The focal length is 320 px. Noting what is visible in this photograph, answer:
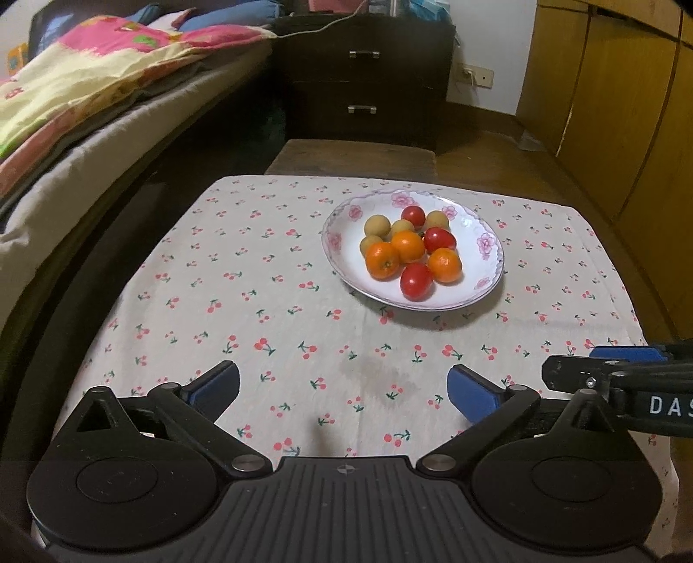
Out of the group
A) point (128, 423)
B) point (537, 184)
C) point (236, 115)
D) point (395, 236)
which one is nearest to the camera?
point (128, 423)

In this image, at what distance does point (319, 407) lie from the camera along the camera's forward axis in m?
0.23

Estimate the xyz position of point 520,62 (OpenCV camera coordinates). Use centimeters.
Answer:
(77.6, -102.3, 100.6)

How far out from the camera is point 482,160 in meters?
1.09

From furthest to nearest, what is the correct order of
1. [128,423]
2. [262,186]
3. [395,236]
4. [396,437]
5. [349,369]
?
1. [262,186]
2. [395,236]
3. [349,369]
4. [396,437]
5. [128,423]

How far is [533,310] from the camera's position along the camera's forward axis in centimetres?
29.5

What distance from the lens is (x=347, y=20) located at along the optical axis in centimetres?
71.5

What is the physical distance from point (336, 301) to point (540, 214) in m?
0.33

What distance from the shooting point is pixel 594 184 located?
29.43 inches

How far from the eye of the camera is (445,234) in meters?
0.32

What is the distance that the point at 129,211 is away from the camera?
326 mm

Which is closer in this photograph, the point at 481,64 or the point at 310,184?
the point at 310,184

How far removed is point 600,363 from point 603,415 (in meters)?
0.07

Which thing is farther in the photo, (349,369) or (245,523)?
(349,369)

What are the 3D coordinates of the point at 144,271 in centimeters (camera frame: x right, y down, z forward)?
(-22.2, -2.4, 30.8)

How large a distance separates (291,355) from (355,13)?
98.8cm

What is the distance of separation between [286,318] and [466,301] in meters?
0.16

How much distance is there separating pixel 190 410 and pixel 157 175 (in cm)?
41.9

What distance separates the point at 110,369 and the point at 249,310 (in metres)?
0.15

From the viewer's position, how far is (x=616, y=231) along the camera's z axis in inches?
26.27

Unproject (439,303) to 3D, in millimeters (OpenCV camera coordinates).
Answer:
(87, 9, 291)

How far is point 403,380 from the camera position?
251 mm

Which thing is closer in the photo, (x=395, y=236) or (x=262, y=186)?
(x=395, y=236)
